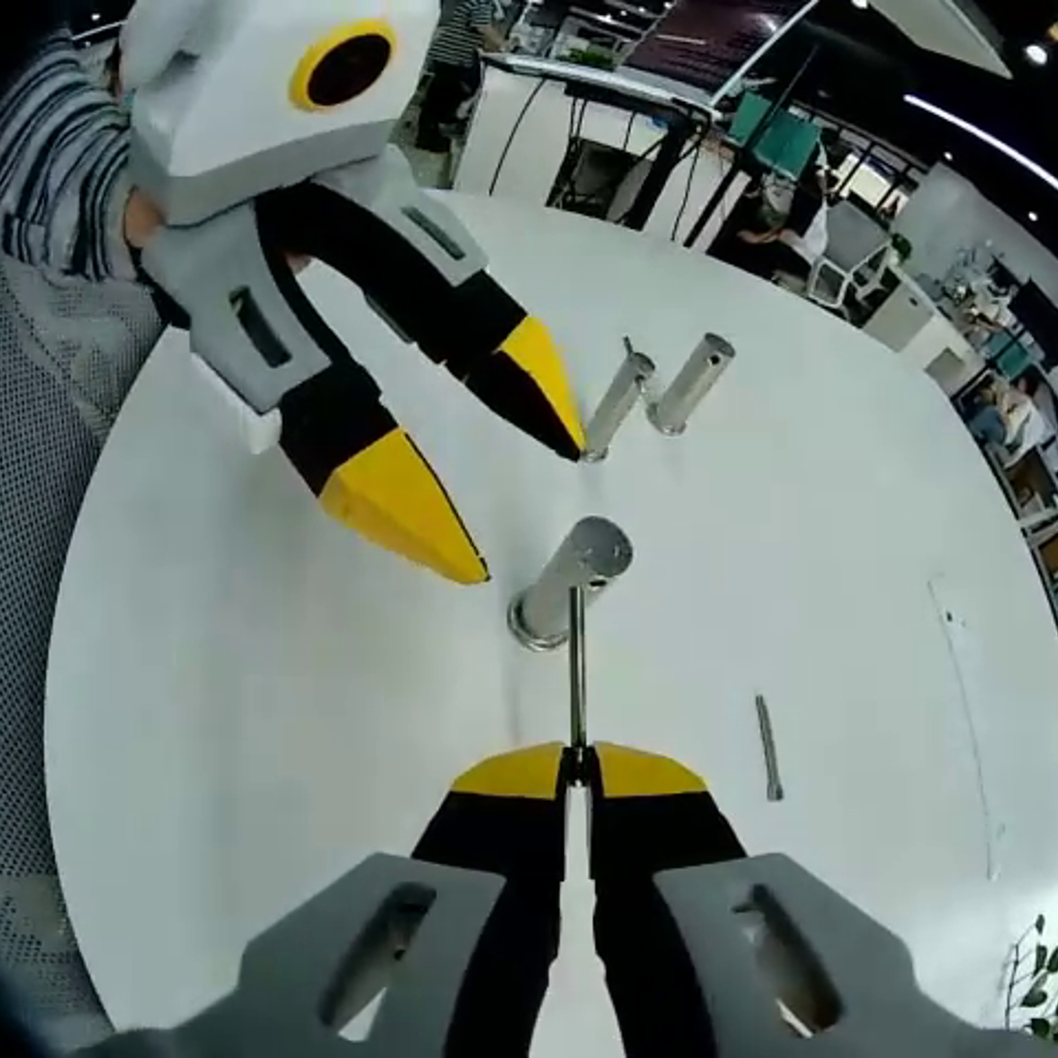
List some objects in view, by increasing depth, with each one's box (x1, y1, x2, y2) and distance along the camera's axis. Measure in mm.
silver metal cylinder: [507, 516, 633, 650]; 130 mm
silver metal cylinder: [582, 339, 655, 463]; 187 mm
silver metal cylinder: [646, 333, 734, 436]; 258 mm
white office chair: [805, 201, 888, 311]; 1723 mm

